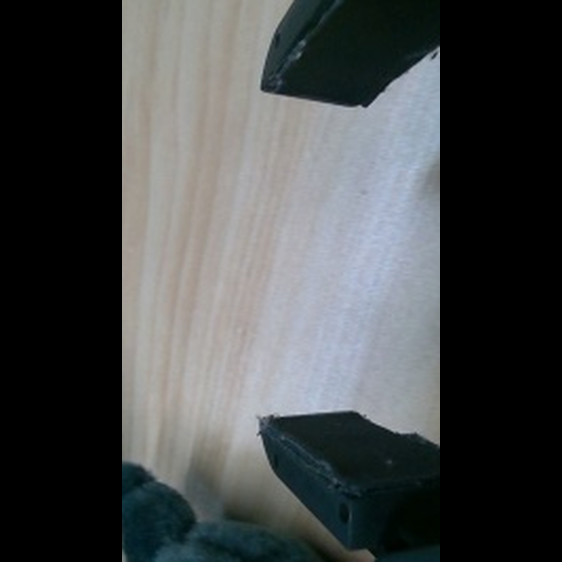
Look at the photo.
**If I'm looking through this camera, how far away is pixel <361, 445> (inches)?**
3

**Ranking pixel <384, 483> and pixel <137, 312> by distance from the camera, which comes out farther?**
pixel <137, 312>

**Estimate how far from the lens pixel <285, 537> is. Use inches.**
5

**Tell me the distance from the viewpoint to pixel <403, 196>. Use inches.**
5

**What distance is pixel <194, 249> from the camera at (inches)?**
7

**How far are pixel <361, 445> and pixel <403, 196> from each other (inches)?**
3

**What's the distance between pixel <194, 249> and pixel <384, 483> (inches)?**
5

